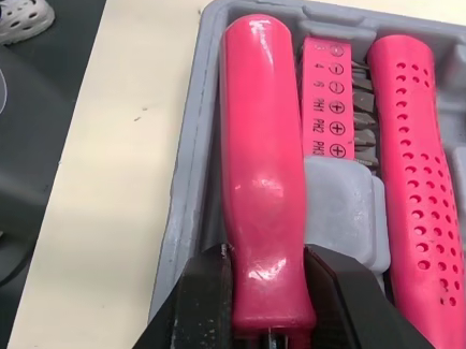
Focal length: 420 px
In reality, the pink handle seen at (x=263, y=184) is 2.0 cm wide.
